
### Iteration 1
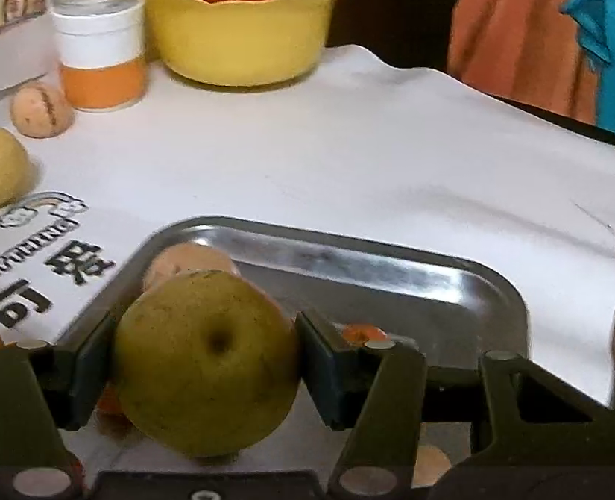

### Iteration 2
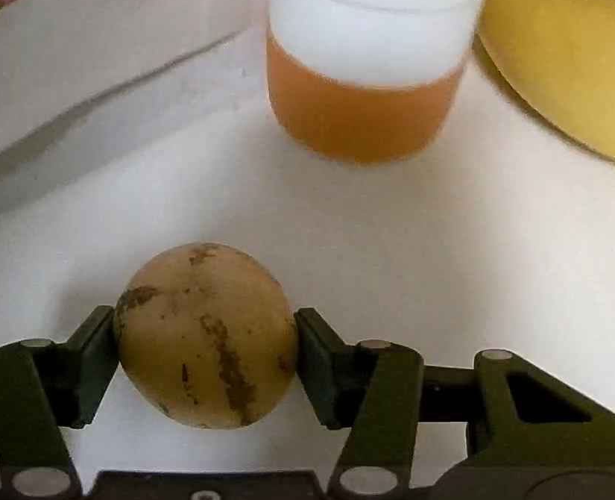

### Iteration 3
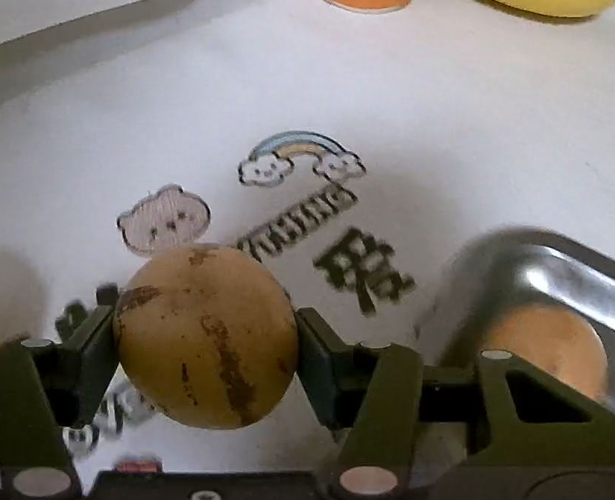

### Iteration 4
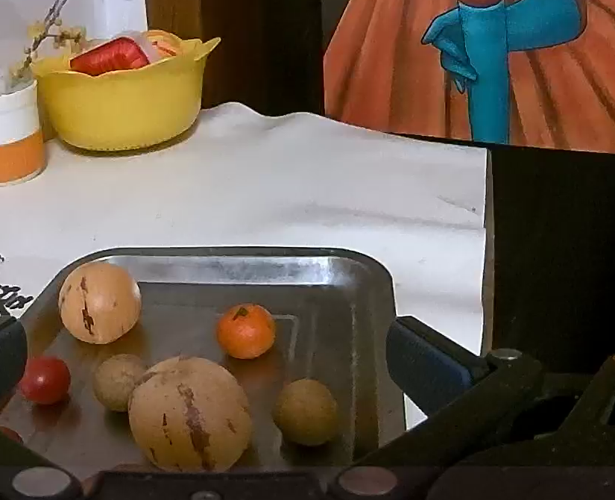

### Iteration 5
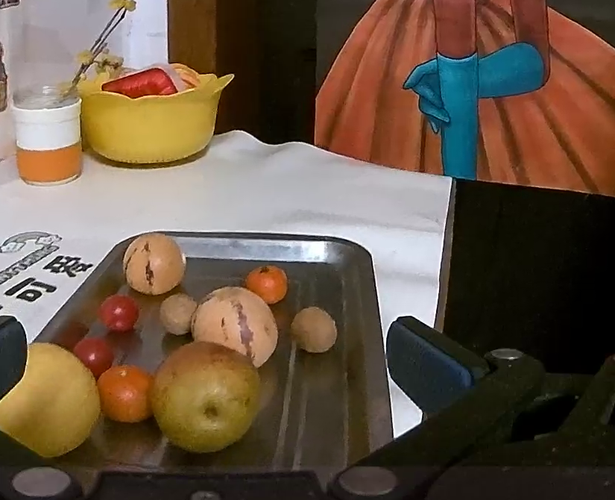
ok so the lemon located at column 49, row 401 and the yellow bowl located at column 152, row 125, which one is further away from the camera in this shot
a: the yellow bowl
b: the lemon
a
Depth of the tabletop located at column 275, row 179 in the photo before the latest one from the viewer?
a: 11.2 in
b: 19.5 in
b
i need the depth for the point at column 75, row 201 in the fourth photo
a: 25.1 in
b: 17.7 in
b
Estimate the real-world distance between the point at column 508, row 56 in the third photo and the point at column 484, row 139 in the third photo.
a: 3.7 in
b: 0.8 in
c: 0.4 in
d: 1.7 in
a
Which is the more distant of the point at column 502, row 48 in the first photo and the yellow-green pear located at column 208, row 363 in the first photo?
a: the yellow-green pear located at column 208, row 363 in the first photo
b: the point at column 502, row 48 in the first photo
b
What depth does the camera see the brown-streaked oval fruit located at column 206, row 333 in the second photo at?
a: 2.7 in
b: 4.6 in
b
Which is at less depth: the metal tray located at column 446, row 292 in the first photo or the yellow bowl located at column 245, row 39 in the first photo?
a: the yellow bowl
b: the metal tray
b
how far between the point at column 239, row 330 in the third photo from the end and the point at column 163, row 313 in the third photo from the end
0.7 in
